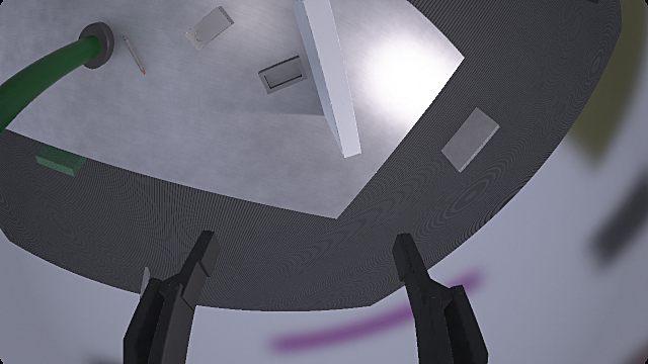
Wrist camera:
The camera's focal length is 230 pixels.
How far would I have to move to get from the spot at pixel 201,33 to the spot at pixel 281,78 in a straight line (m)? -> around 0.16 m
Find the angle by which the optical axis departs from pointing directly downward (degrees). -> around 45°
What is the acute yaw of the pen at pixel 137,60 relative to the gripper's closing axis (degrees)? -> around 74°
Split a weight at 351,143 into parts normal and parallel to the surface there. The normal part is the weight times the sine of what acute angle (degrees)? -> around 90°
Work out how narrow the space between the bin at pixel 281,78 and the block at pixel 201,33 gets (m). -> around 0.10 m
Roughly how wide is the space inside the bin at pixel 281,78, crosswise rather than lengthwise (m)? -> around 0.03 m
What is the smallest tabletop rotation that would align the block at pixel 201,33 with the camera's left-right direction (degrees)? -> around 28°
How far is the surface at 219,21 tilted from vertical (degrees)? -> around 90°
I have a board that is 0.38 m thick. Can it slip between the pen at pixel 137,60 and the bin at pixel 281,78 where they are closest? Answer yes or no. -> no
